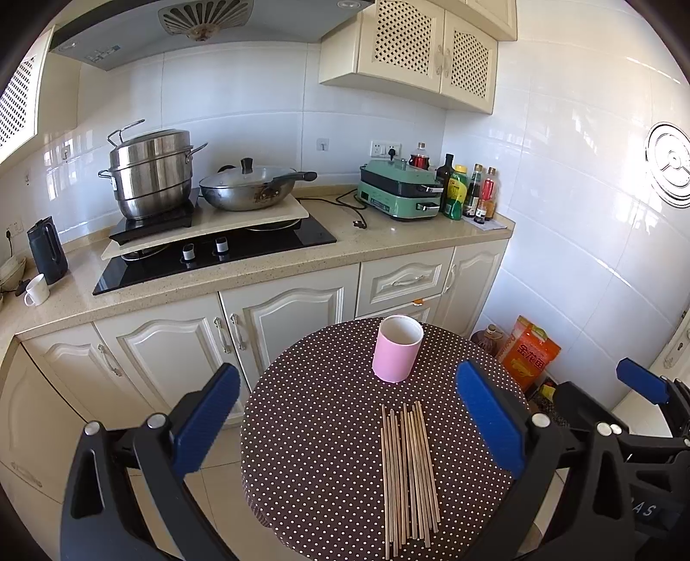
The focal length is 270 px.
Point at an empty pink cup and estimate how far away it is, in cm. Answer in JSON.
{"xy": [397, 355], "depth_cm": 44.7}
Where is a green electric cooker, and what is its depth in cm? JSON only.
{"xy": [399, 190], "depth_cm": 88.3}
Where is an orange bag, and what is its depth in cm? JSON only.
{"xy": [531, 358], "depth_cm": 99.8}
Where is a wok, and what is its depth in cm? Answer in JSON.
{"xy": [250, 190], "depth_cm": 65.5}
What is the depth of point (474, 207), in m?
1.065
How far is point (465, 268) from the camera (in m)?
1.034
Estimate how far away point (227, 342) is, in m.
0.713
